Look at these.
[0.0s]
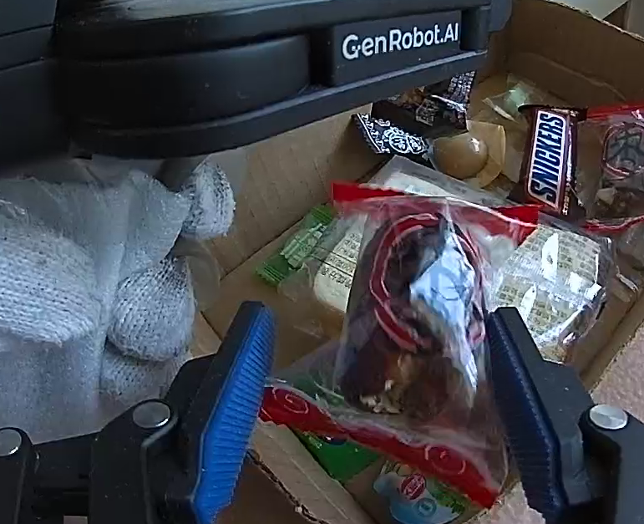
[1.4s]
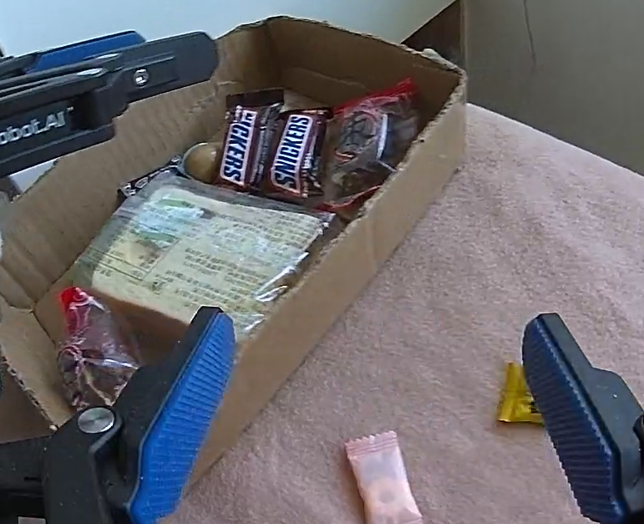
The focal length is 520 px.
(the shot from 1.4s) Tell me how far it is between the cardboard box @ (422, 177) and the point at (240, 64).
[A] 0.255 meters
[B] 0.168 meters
B

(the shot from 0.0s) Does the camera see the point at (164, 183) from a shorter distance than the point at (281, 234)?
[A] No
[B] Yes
B

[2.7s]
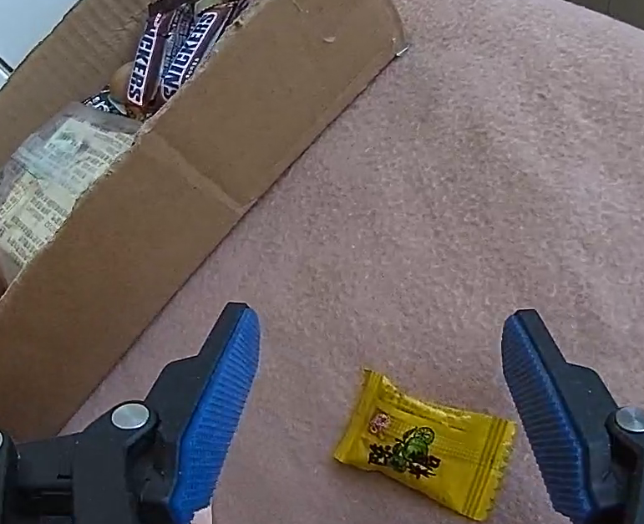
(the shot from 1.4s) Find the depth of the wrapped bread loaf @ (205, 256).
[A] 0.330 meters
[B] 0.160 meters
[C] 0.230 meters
C

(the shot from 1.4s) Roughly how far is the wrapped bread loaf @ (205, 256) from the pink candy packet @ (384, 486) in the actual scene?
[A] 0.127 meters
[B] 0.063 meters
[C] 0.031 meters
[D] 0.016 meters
A

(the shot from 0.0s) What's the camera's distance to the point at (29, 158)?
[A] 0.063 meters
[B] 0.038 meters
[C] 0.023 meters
A

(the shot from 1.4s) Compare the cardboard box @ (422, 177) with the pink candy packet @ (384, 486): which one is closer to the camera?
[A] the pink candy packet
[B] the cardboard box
A

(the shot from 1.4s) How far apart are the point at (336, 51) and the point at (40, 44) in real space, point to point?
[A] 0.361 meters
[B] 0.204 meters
B

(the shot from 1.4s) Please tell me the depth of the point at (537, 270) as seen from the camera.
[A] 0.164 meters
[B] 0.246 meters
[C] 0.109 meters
B

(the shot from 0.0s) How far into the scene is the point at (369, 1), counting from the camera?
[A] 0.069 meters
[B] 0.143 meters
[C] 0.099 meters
A

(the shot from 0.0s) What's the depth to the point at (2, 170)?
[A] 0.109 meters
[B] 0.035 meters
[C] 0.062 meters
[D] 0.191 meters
C

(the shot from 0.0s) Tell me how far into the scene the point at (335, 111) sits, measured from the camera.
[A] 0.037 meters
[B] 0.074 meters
B

